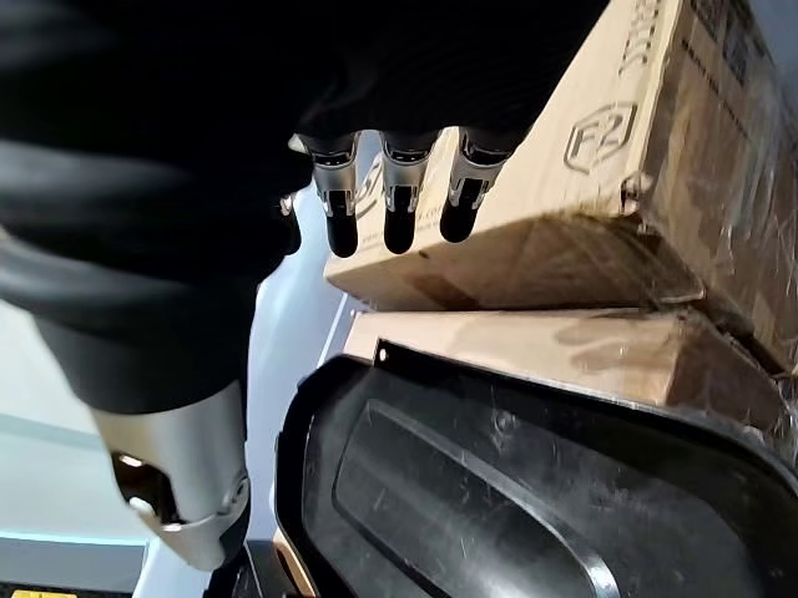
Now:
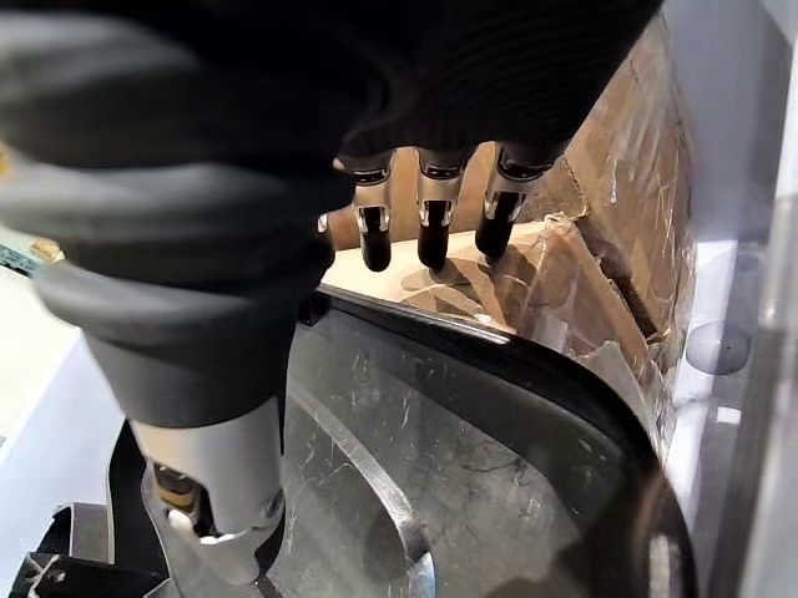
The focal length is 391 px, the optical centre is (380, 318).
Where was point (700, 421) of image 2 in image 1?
out of view
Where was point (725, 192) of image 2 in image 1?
out of view
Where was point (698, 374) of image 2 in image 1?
out of view
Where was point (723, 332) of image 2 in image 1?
out of view
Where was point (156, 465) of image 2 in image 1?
on the gripper
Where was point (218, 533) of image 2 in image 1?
on the gripper
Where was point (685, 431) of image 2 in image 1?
out of view
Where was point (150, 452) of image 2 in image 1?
on the gripper
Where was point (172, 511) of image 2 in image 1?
on the gripper
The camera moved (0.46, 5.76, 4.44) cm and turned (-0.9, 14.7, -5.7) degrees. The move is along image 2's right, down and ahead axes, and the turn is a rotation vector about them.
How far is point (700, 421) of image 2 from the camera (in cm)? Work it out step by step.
In image 1: out of view, so can't triangulate
Depth by eye ≈ 38.6 cm
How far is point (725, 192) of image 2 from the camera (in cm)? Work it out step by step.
In image 1: out of view, so can't triangulate
Depth by eye ≈ 41.0 cm
